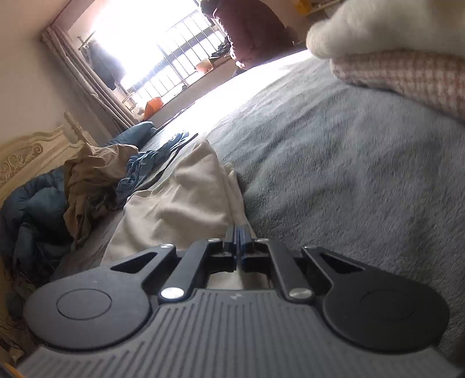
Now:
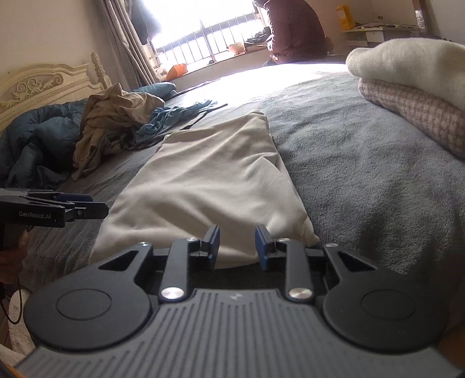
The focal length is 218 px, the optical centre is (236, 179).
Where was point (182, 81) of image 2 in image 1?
[160, 115]
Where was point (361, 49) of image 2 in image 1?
[320, 23]
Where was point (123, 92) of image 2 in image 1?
[94, 149]
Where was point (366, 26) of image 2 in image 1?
[322, 3]
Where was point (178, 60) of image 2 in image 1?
[151, 95]
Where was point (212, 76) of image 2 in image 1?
[188, 101]
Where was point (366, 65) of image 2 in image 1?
[331, 40]
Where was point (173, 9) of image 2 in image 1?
[131, 46]
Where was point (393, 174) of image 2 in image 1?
[412, 204]
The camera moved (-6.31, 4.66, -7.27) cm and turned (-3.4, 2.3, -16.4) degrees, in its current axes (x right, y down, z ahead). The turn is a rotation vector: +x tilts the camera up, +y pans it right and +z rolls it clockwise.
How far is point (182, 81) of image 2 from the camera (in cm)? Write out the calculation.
In image 1: (160, 115)
Lens distortion: too large to triangulate
Estimated depth ≈ 229.9 cm
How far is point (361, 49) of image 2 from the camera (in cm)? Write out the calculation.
In image 1: (320, 23)
Lens distortion: too large to triangulate
Estimated depth ≈ 31.7 cm
